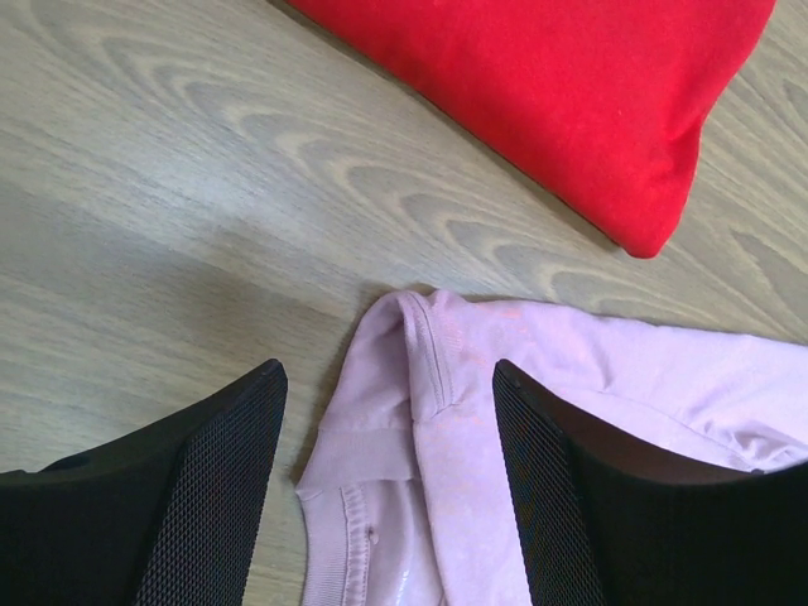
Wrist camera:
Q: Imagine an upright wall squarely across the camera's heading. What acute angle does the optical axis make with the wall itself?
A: 21°.
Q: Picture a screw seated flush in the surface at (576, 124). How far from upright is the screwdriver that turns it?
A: 6°.
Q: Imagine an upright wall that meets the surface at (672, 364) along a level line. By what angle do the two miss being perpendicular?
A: 3°.
